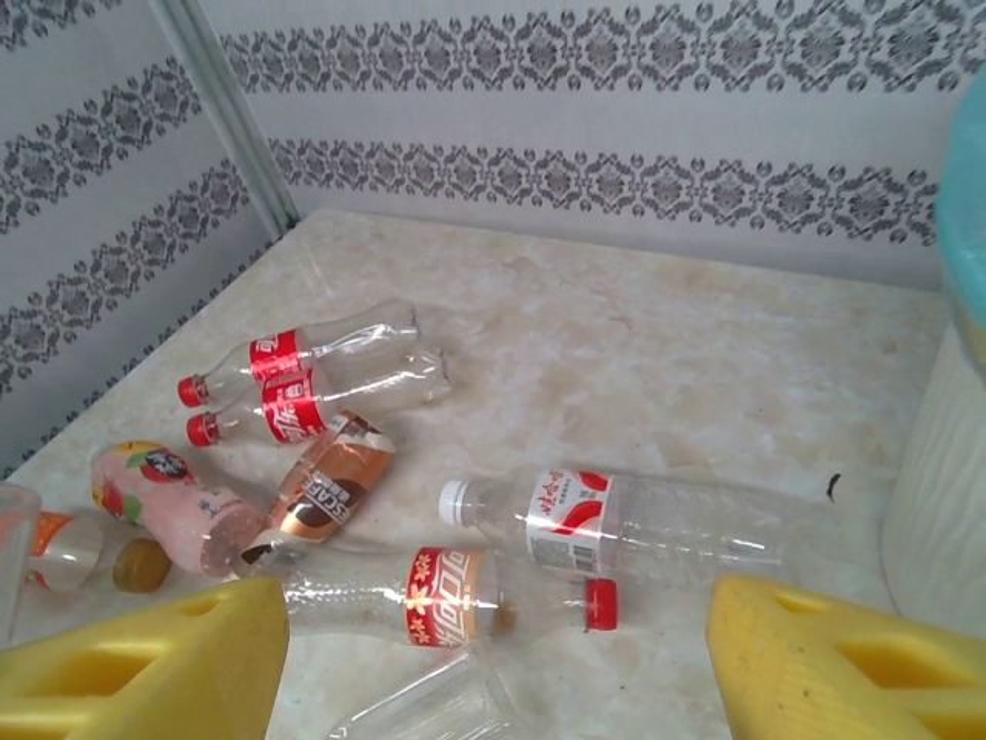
**Question:** how much further forward from the gripper tips to the red cap located at (601, 589)
Use cm.
**Answer:** 20.3 cm

**Question:** What left-right shift would put the TCP in line with the red cap located at (601, 589)? Use cm.
**Answer:** 6.6 cm right

